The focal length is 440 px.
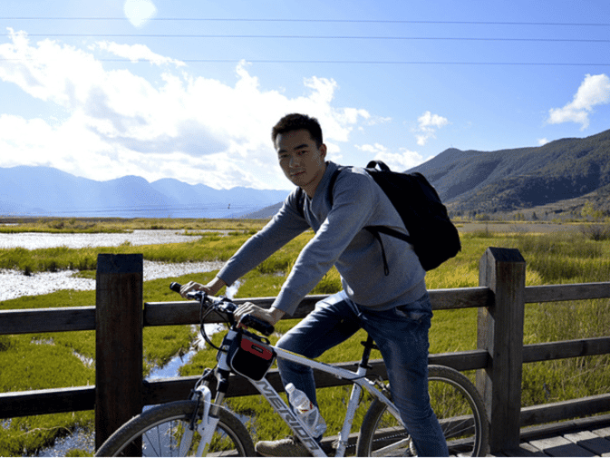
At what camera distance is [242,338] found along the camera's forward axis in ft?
5.85

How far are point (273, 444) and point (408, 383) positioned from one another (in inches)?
30.8

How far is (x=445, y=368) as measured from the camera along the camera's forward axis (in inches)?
98.3

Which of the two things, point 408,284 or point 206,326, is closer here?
point 408,284

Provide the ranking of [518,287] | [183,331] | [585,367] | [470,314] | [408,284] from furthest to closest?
[470,314] > [183,331] > [585,367] > [518,287] > [408,284]

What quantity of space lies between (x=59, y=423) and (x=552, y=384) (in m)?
5.13

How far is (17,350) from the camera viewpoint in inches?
265

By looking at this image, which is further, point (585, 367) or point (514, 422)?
point (585, 367)

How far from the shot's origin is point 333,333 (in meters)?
2.28

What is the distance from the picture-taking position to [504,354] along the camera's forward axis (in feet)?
10.0

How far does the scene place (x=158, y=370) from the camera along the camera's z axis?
240 inches

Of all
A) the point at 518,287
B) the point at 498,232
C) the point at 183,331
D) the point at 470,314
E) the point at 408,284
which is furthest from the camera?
the point at 498,232

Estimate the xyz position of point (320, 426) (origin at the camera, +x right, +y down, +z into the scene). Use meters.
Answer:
(0.07, 0.94, 2.10)

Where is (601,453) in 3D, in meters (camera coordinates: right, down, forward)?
(2.06, 1.55, 3.05)

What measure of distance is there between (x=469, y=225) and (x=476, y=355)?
60583 mm

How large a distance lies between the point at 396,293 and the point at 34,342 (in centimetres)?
740

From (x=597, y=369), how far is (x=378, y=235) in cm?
452

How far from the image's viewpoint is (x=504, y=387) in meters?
3.07

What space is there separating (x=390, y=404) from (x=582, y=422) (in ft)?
6.99

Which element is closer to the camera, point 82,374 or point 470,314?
point 82,374

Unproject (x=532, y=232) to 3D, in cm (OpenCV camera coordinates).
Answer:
(1605, 26, 3095)

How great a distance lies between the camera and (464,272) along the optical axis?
12969 mm

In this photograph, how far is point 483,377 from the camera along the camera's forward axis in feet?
10.2
